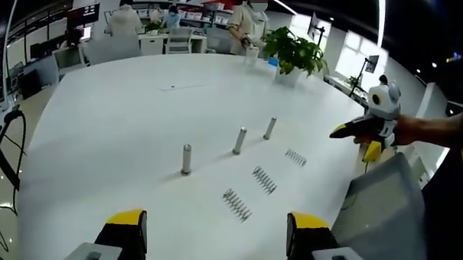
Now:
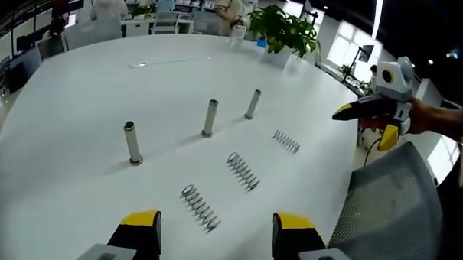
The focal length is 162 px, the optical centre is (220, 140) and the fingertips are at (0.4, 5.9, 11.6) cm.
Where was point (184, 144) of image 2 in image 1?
[218, 160]
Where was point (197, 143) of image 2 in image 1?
[229, 159]
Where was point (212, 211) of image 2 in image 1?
[245, 206]
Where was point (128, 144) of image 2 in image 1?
[183, 160]
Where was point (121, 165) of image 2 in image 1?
[171, 176]
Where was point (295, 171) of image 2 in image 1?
[302, 181]
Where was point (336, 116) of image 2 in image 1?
[333, 135]
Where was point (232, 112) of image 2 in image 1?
[253, 133]
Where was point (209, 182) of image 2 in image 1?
[241, 187]
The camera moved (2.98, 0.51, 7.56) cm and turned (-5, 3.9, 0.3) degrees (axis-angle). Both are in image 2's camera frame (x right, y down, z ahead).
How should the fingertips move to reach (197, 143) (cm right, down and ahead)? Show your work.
Same point in image 1: (229, 159)
Lens distortion: small
Without the rotation = (229, 159) rotated by (5, -3.9, -0.3) degrees = (218, 145)
Shift in x = 218 − 197 = 21 px
Pixels from centre = 218 − 220 = -2 px
Depth = (focal length × move right − pixels from centre × move ahead) ÷ shift = (162 × 2.98 − (-2) × 7.56) ÷ 21 = (482.76 − (-15.12)) ÷ 21 = 497.88 ÷ 21 = 23.7 cm
Right of the camera = (x − centre x) × depth ÷ focal length = (197 − 220) × 23.7 ÷ 162 = -3.4 cm
Down from the camera = (y − centre y) × depth ÷ focal length = (143 − 140) × 23.7 ÷ 162 = 0.4 cm
From the fingertips = (right, down, depth) − fingertips = (-3.4, 0.4, 23.7) − (0.4, 5.9, 11.6) = (-3.8, -5.5, 12.1) cm
Between the fingers? no
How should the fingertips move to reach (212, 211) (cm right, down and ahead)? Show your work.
Same point in image 1: (245, 206)
Lens distortion: too large to triangulate
Depth by eye ≈ 16.2 cm
Right of the camera ≈ -0.8 cm
Down from the camera ≈ 7.6 cm
From the fingertips = (right, down, depth) − fingertips = (-0.8, 7.6, 16.2) − (0.4, 5.9, 11.6) = (-1.2, 1.7, 4.6) cm
Between the fingers? no
